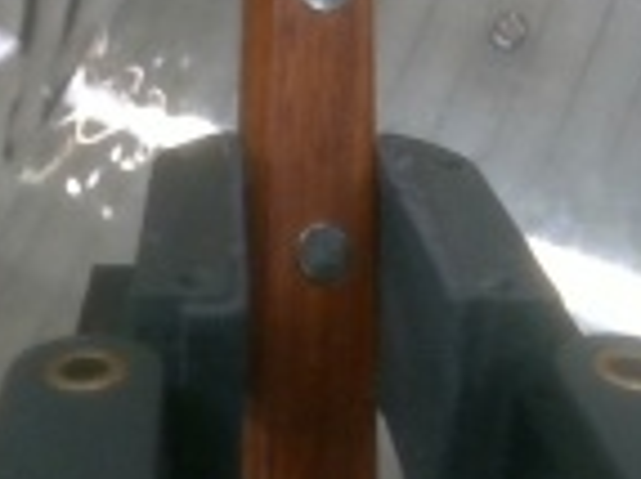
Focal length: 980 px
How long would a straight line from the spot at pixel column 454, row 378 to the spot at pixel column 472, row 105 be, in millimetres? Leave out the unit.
121
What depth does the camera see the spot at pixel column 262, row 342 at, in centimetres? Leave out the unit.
8.5
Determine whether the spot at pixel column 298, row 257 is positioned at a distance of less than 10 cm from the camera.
yes
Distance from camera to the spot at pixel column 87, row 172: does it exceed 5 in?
yes
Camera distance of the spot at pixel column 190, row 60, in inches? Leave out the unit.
7.5
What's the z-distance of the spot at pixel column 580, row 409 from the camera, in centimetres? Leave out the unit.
6.5
